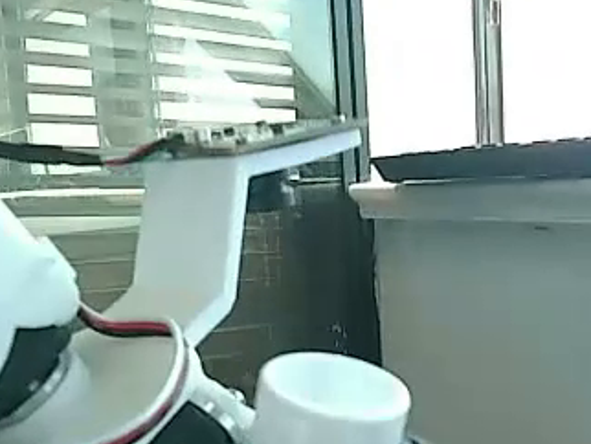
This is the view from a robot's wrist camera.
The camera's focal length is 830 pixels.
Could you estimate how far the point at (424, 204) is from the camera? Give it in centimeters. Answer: About 63.6 cm from the camera.
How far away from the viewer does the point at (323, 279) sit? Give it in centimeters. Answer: Close to 73.9 cm.
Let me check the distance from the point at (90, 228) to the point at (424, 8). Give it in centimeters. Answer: I'd say 36.5 cm.
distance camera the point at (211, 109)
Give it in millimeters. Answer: I'd estimate 719 mm.
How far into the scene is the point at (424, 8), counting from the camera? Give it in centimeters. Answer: Around 78.4 cm.
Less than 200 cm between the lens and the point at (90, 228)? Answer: Yes
